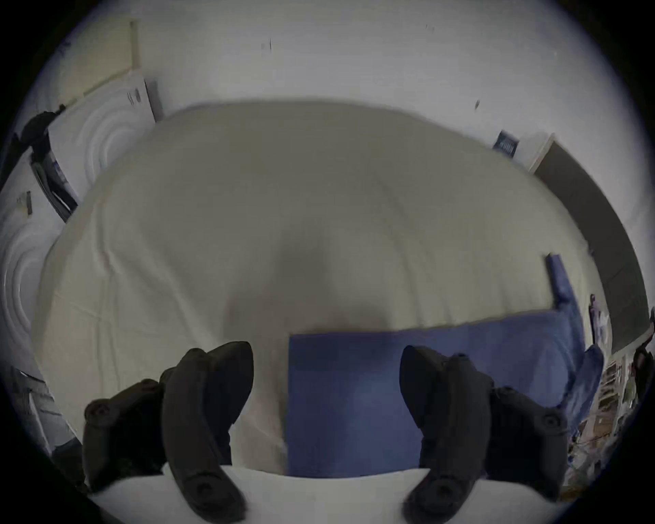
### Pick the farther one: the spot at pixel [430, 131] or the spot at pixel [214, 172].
the spot at pixel [430, 131]

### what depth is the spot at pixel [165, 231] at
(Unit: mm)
186 millimeters

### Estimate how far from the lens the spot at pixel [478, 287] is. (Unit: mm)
181 millimeters

